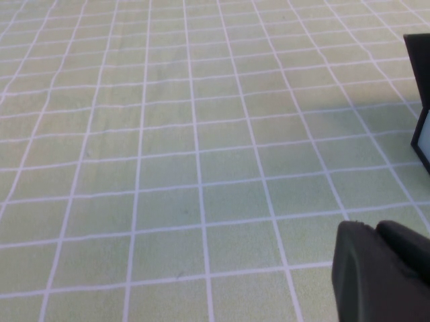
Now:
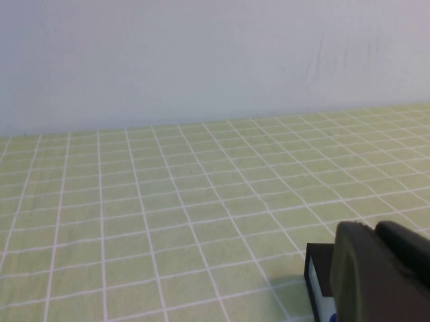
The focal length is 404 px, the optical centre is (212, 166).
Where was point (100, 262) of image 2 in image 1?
[190, 100]
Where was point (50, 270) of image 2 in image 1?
[141, 104]
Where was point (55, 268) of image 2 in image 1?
[146, 103]
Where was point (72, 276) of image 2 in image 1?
[163, 111]
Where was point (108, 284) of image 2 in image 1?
[198, 120]
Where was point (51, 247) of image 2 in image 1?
[141, 84]
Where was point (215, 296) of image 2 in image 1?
[307, 139]
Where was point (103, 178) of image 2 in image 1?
[188, 21]
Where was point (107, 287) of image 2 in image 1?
[197, 122]
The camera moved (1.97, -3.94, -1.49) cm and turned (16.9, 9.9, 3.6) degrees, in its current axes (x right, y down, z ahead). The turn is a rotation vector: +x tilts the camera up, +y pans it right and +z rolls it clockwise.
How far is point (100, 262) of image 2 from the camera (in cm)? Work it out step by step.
Match in image 1: (190, 100)
Lens distortion: small
With the camera's turn undone = (190, 100) rotated by (-16.9, -9.9, -3.6) degrees = (118, 224)
Disparity in y = 224 - 262 = -38 px
Pixels from centre = 224 - 166 = 58 px
Depth = (focal length * move down - pixels from centre * move ahead) / disparity = (404 * (-3.94) - 58 * (-1.49)) / (-38) = (-1591.76 - (-86.42)) / (-38) = -1505.34 / (-38) = 39.6 cm
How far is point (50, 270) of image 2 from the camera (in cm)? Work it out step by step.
Match in image 1: (141, 104)
Lens distortion: small
With the camera's turn undone = (141, 104) rotated by (-16.9, -9.9, -3.6) degrees = (65, 231)
Disparity in y = 231 - 270 = -39 px
Pixels from centre = 231 - 166 = 65 px
Depth = (focal length * move down - pixels from centre * move ahead) / disparity = (404 * (-3.94) - 65 * (-1.49)) / (-39) = (-1591.76 - (-96.85)) / (-39) = -1494.91 / (-39) = 38.3 cm
